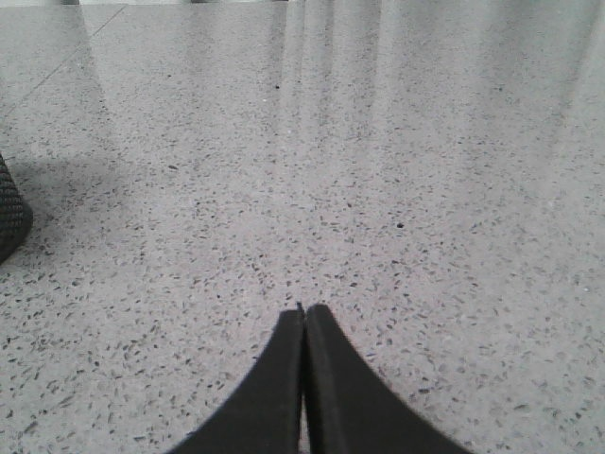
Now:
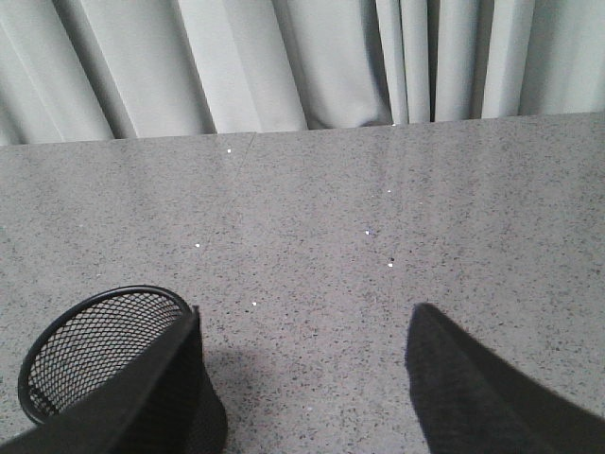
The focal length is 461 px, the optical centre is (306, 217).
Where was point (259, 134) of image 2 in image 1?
[131, 6]
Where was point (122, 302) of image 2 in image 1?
out of view
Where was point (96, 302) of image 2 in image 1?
out of view
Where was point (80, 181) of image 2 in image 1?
out of view
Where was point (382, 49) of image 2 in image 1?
out of view
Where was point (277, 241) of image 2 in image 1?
[138, 80]
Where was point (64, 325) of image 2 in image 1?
out of view
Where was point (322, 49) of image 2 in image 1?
out of view
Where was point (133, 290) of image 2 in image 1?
out of view
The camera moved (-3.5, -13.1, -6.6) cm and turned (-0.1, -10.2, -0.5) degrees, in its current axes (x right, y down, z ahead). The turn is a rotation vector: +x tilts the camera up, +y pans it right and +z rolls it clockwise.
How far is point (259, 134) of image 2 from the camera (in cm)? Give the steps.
In image 1: (131, 6)
Lens distortion: small
Without the rotation = (131, 6) rotated by (0.1, 10.2, 0.5) degrees = (221, 14)
Parallax in y = 14 − 134 = -120 px
Pixels from centre = 14 − 217 = -203 px
Depth = (focal length × move down − pixels from centre × move ahead) ÷ parallax = (461 × (-13.1) − (-203) × (-6.6)) ÷ (-120) = (-6039.1 − 1339.8) ÷ (-120) = -7378.9 ÷ (-120) = 61.5 cm
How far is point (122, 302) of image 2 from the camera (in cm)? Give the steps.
In image 1: out of view, so can't triangulate
Depth by eye ≈ 27.8 cm
